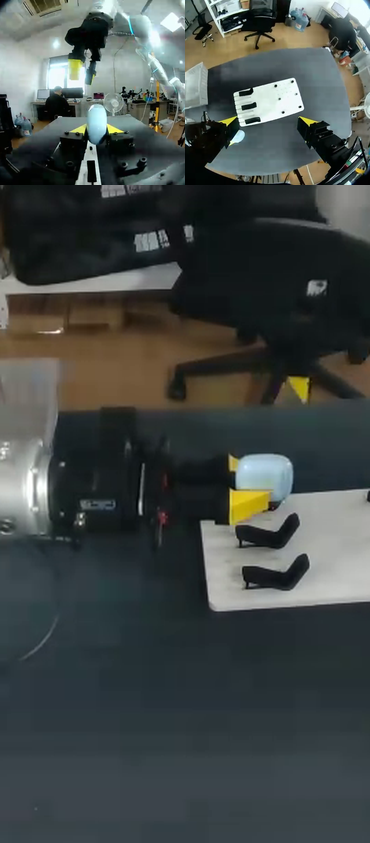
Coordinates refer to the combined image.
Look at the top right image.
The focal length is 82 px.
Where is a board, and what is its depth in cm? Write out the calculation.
Position in the image: (276, 98)
Edges: (264, 85), (272, 120)
Size in the image = √((272 − 264)² + (120 − 85)²) = 36 px
Actual size ≈ 15.9 cm
Depth = focal length × actual size ÷ size in the image = 82 × 15.9 ÷ 36 = 36.2 cm
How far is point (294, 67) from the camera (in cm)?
39.6
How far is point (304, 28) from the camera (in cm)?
136.3
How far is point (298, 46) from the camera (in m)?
1.33
